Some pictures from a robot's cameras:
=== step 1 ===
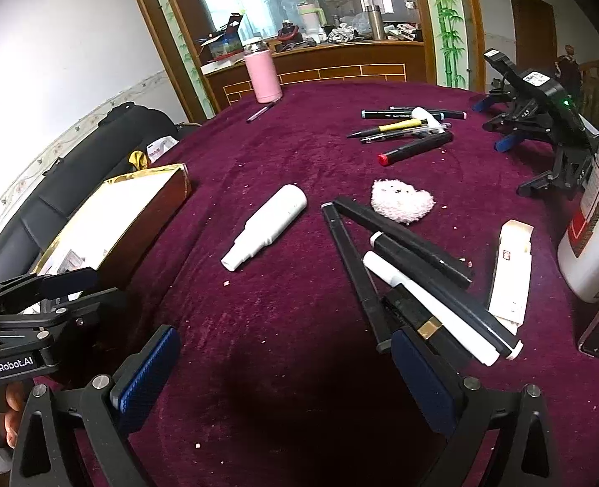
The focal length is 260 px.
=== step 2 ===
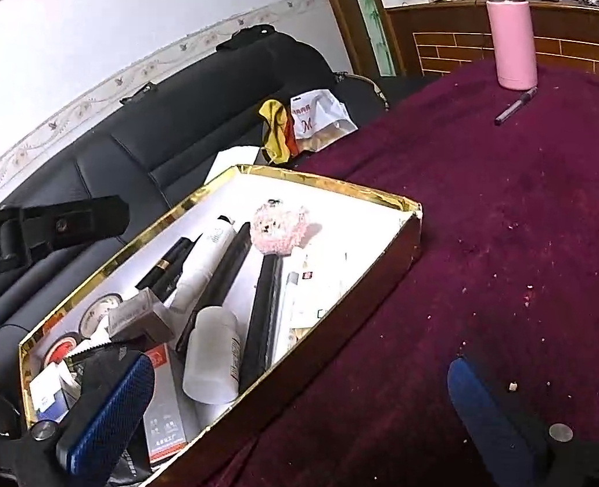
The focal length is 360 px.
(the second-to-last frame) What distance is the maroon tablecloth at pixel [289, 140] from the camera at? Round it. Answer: 0.39 m
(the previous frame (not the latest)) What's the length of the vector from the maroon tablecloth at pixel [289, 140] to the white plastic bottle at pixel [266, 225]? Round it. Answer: 0.22 m
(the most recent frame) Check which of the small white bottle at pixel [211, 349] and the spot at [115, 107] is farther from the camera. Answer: the spot at [115, 107]
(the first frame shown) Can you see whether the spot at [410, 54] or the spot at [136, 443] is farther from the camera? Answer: the spot at [410, 54]
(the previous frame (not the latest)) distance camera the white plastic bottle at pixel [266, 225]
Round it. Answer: 0.22 m
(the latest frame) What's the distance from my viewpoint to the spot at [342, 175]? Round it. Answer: 0.38 m
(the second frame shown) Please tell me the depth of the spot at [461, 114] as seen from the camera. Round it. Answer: 0.42 m
